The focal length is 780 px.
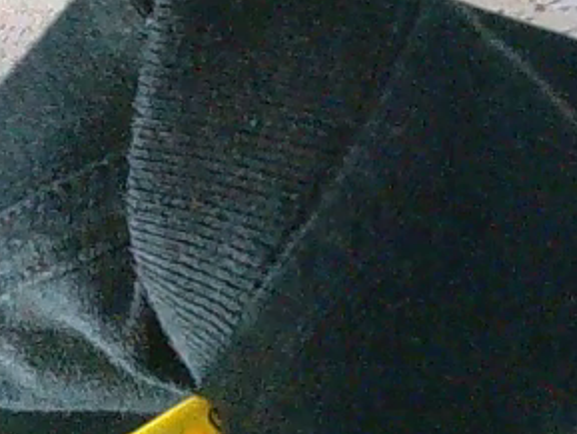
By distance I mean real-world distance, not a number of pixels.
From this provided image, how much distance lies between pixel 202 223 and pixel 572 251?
0.029m

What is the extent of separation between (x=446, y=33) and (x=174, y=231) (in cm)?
2.7

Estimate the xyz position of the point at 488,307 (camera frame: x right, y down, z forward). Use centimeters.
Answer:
(1.4, 0.6, 5.7)

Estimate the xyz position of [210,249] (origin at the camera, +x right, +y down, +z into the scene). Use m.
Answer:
(-0.006, 0.002, 0.063)

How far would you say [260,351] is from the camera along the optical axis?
0.199ft

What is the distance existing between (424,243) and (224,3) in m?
0.025

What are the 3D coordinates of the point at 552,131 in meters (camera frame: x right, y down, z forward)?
(0.020, -0.007, 0.060)

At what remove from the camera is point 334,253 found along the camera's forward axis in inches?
2.29

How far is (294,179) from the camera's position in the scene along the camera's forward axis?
6.0 cm

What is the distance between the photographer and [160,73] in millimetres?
63

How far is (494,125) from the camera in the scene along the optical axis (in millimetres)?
59

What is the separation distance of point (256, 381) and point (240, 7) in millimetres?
29

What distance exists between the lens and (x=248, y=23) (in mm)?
62

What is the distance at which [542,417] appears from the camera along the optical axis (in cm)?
5.8

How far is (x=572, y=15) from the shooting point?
22.3 cm

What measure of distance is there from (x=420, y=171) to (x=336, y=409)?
0.059 feet

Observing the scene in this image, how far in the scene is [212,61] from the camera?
0.062 m
